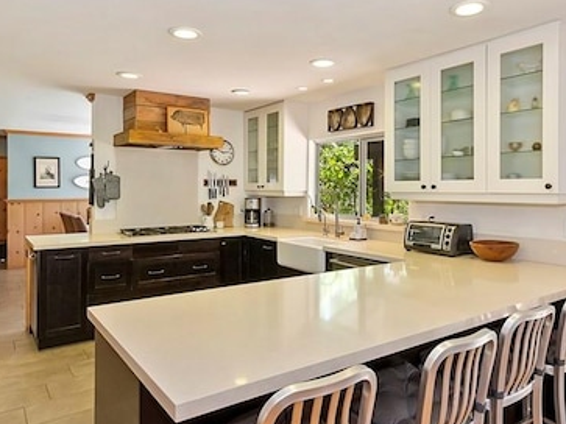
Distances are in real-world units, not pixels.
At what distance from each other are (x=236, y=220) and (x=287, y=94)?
69.9 inches

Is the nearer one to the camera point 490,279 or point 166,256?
point 490,279

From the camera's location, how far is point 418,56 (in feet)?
10.0

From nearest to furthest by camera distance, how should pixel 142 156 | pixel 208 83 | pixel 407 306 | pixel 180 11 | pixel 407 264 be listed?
pixel 407 306
pixel 180 11
pixel 407 264
pixel 208 83
pixel 142 156

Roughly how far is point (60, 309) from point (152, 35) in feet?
8.18

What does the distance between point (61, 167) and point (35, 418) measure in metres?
6.53

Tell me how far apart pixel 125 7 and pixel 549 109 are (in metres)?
2.31

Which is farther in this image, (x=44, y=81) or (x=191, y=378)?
(x=44, y=81)

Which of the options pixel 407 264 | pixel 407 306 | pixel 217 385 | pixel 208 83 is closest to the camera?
pixel 217 385

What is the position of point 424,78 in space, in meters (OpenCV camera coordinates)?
(0.98, -0.92, 3.12)

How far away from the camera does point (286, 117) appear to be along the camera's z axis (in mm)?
4785

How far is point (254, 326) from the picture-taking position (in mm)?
1667

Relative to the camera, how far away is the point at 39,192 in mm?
8365

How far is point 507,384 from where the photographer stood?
5.67ft

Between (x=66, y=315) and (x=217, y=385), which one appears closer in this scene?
(x=217, y=385)

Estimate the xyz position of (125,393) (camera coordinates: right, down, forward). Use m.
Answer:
(-0.50, 0.58, 1.57)

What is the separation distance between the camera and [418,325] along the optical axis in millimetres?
1676

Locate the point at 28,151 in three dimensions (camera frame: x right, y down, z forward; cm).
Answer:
(-437, -106, 827)

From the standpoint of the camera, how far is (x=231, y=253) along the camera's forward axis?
4819 millimetres

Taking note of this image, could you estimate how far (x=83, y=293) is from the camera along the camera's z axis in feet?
13.5

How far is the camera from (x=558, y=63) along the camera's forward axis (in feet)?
7.94

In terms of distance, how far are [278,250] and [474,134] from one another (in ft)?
6.57

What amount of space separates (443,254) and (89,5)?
8.53ft
